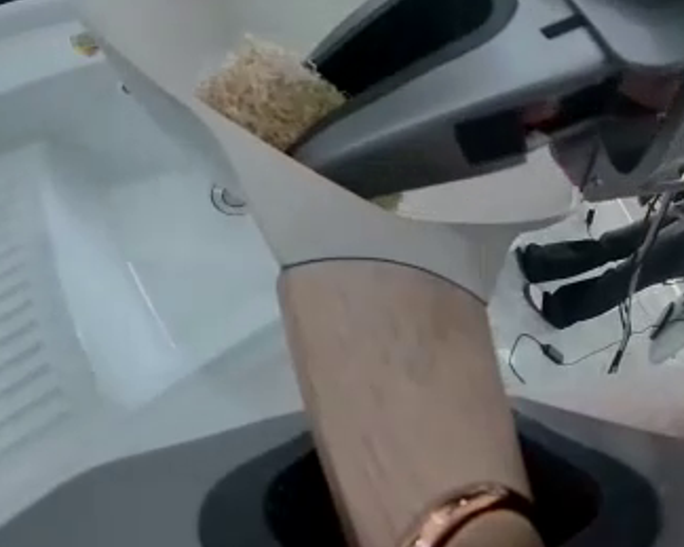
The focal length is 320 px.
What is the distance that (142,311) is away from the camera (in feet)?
0.97

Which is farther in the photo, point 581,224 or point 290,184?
point 581,224

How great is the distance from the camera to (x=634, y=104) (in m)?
0.05

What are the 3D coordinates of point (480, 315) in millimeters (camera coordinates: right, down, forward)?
(37, 12, 82)

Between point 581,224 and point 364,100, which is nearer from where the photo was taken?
point 364,100

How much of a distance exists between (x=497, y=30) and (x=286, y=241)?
0.255 ft

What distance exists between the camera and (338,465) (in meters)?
0.07

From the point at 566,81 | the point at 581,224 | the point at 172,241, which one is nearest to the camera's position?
the point at 566,81

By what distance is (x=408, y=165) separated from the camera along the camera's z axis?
83 mm

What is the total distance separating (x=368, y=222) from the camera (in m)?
0.09

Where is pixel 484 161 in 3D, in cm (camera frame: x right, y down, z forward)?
(3.8, -3.1, 7.8)

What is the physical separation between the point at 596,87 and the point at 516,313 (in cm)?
154.4

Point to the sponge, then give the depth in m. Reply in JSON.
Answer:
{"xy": [264, 91], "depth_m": 0.094}

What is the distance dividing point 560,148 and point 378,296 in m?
0.09

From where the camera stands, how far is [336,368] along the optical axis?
74 mm

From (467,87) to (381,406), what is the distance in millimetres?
77

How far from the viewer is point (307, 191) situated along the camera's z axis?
8.8cm

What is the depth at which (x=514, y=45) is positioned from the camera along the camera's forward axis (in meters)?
0.06
